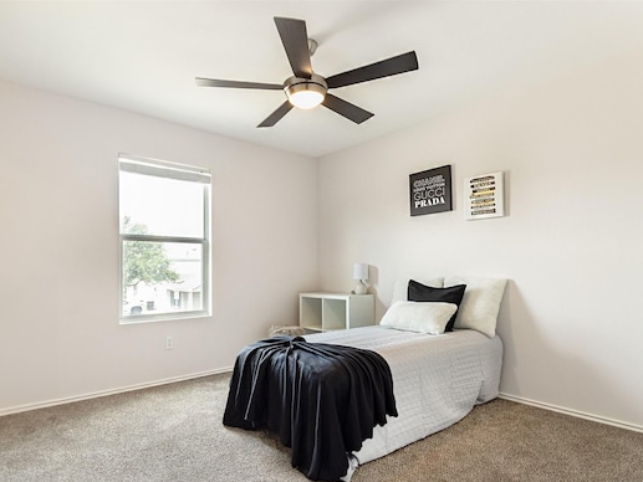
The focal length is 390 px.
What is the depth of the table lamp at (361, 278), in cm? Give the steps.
Edges: (361, 263), (360, 294)
True size ~ 35.0 cm
Size in pixels = sqrt((361 - 360)**2 + (294 - 263)**2) = 31 px
Distance = focal length * true size / size in pixels = 390 * 35.0 / 31 = 440.3 cm
